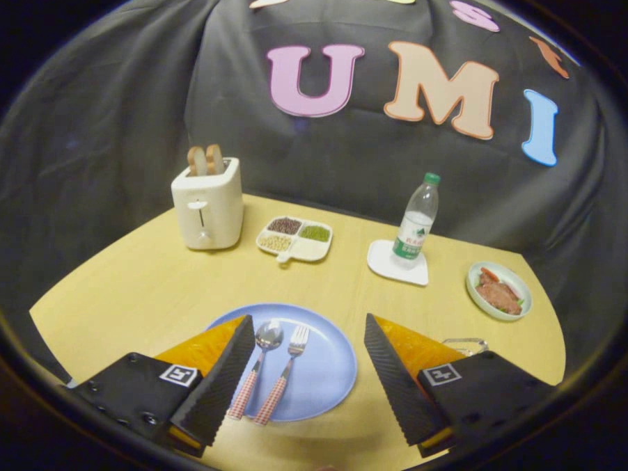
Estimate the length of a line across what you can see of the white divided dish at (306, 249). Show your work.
Actual size ≈ 16.4 cm
Opposite edges: (259, 233), (328, 248)
Apparent size = √((328 − 259)² + (248 − 233)²) = 71 px
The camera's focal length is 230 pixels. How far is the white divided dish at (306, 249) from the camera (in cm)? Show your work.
Depth = focal length × actual size ÷ apparent size = 230 × 16.4 ÷ 71 = 53.1 cm
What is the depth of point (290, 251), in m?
0.471
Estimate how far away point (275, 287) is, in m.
0.390
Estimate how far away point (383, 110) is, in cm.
55.1
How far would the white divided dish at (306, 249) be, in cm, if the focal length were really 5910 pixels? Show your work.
Depth = focal length × actual size ÷ apparent size = 5910 × 16.4 ÷ 71 = 1365.1 cm
